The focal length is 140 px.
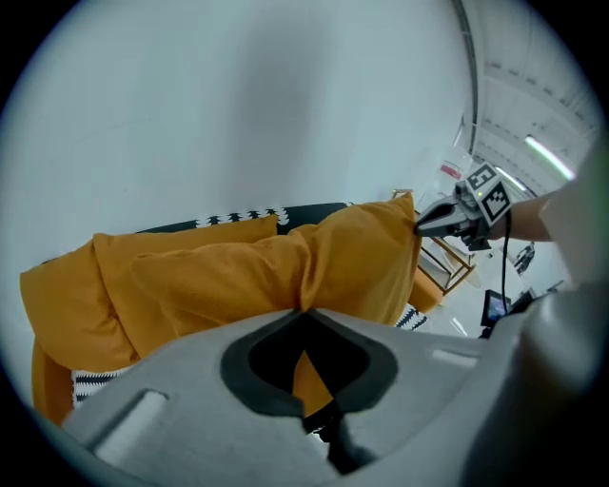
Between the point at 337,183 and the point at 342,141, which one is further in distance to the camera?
the point at 337,183

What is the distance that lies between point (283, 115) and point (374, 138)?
0.47 m

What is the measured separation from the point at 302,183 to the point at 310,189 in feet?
0.18

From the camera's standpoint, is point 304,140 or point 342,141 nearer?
point 304,140

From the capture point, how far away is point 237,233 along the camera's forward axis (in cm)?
35.1

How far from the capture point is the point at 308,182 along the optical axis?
1.796 feet

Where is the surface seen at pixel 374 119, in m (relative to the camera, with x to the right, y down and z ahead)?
(0.317, -0.547, 0.487)

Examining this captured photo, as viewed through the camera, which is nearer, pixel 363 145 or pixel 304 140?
pixel 304 140

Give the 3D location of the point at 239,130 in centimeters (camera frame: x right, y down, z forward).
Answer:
(-17.0, -29.8, 31.0)

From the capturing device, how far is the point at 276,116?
0.33 m

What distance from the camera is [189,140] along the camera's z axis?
256 millimetres

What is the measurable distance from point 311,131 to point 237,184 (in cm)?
30.0

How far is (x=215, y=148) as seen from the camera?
30.7 cm

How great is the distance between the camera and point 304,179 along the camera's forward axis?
52.8 centimetres

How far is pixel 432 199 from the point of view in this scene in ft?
3.31

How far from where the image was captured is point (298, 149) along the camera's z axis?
0.44 metres

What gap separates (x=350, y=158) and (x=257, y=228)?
515mm

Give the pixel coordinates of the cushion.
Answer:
(284, 277)
